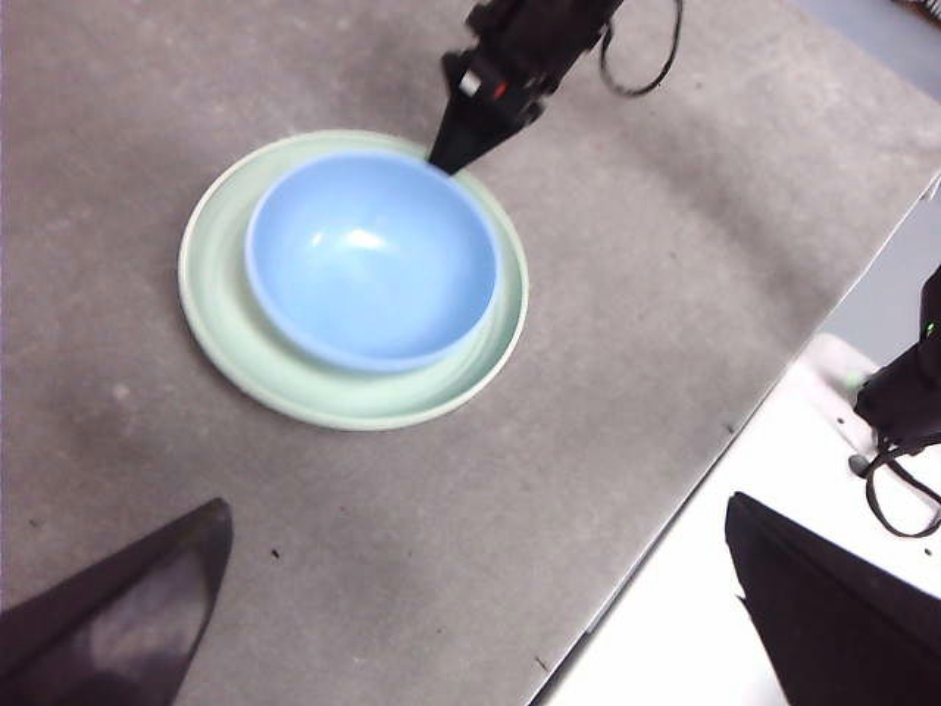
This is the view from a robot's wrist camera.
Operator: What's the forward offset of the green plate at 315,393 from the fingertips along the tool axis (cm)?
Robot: 26.4 cm
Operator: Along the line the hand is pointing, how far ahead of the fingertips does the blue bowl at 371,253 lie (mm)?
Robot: 353 mm
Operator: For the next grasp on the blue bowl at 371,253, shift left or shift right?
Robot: left
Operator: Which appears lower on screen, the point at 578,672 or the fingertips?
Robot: the point at 578,672
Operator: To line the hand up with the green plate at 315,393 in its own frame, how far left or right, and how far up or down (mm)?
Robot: 101 mm to the left / 93 mm down
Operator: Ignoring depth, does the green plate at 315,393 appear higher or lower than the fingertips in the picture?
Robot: higher
